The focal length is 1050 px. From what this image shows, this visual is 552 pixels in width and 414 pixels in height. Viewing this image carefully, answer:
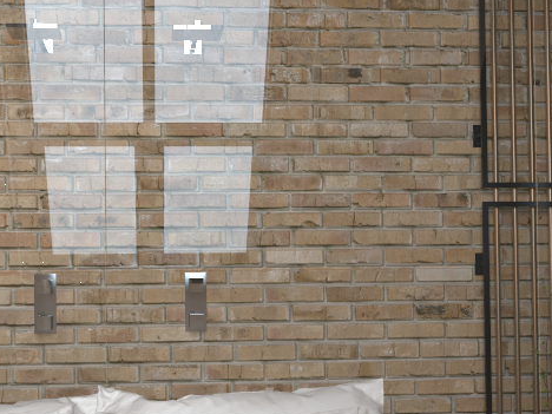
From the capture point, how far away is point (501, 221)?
3.46 metres

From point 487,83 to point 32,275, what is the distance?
160cm

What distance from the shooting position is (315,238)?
3.38 metres

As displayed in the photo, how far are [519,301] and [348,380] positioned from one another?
622mm

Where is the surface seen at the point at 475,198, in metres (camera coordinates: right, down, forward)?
(0.65, -0.03, 3.46)

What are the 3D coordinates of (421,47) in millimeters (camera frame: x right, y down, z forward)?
(475, -519, 3473)

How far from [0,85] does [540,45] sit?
2.38 meters

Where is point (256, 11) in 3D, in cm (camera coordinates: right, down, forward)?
(-6, -63, 341)

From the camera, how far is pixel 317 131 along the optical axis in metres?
3.41

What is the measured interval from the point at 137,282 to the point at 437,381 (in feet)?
3.35

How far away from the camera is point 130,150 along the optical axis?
3.33m

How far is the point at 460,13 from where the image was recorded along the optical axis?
3497 mm

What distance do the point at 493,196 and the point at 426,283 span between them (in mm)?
364

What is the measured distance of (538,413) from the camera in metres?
3.43

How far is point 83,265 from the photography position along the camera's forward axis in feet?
10.8

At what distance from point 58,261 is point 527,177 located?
155 cm

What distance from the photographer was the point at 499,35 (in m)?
3.51

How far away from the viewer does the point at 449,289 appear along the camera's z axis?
3.42 m
